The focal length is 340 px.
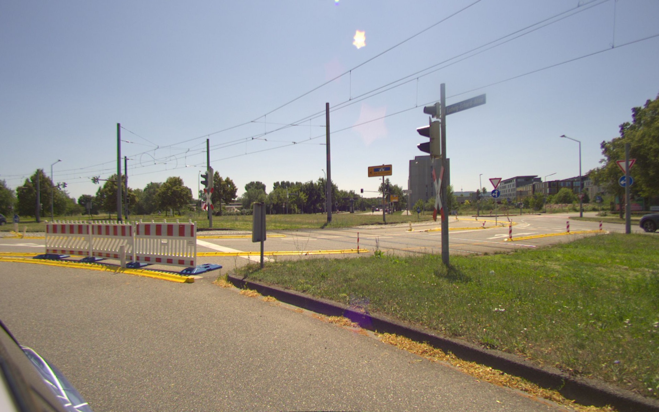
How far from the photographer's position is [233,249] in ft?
36.3

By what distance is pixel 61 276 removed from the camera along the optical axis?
23.7 feet

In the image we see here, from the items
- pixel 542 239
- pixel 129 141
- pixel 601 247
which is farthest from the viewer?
pixel 129 141

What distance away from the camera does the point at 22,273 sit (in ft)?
25.5

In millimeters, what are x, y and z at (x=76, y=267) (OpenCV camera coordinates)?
(-6000, 1488, 8297)

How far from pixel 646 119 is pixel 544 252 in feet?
188

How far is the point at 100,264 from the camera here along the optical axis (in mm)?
8730

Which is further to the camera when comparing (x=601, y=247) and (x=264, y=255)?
(x=601, y=247)

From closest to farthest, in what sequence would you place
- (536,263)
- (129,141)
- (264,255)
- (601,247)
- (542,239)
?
(536,263), (264,255), (601,247), (542,239), (129,141)

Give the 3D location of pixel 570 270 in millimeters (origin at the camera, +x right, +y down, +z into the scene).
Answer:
(5205, 1339, 7242)

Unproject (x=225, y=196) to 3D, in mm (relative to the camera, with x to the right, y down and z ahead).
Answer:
(-22630, -1882, 78296)

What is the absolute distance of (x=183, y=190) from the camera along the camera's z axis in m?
72.3

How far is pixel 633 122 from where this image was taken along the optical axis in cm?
4935

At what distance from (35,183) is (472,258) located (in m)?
78.7

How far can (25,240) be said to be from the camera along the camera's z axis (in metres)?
15.4

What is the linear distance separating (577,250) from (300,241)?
8.84m

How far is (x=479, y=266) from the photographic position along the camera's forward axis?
288 inches

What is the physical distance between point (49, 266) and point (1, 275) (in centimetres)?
108

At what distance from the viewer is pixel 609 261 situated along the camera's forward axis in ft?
26.2

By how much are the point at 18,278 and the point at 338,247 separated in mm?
8143

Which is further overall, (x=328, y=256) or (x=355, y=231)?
(x=355, y=231)

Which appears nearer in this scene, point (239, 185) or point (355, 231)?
point (355, 231)

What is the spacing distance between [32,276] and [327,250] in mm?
7251
